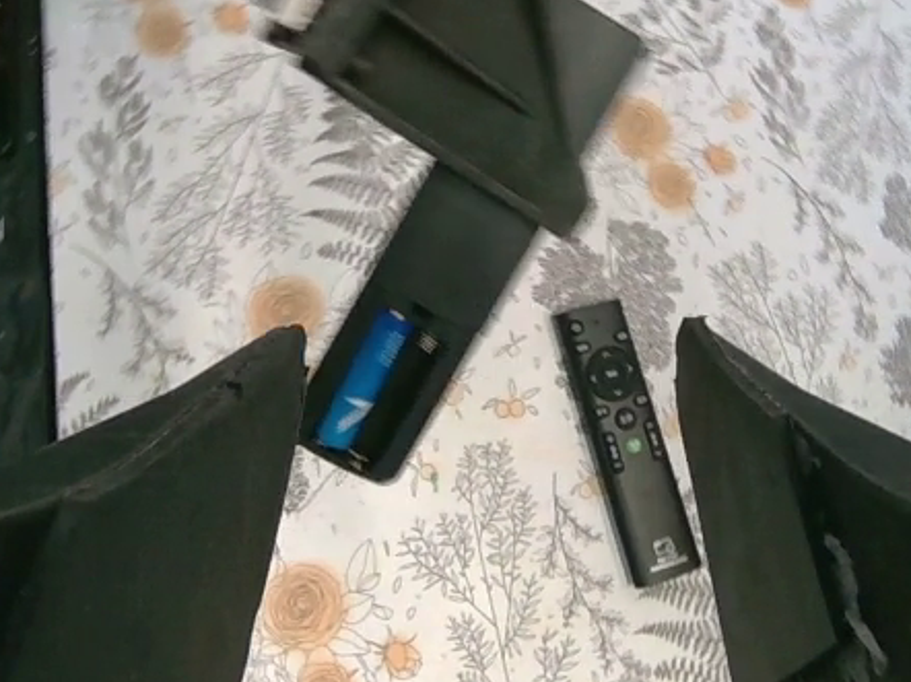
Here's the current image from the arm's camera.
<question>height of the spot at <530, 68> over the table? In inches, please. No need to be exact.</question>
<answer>10</answer>
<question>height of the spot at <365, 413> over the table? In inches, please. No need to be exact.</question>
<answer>8</answer>
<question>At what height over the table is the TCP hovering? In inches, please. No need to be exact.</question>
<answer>12</answer>
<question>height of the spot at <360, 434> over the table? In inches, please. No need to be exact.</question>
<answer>8</answer>
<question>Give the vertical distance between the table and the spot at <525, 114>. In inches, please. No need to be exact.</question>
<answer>10</answer>
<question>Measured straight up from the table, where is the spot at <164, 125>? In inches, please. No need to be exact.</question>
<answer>0</answer>
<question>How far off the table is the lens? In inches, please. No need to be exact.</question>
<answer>17</answer>
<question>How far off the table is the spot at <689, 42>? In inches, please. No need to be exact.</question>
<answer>0</answer>
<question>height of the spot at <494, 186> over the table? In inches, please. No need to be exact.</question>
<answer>10</answer>
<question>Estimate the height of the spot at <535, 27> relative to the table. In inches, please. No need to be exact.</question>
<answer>10</answer>
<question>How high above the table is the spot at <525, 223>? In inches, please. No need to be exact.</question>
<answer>9</answer>
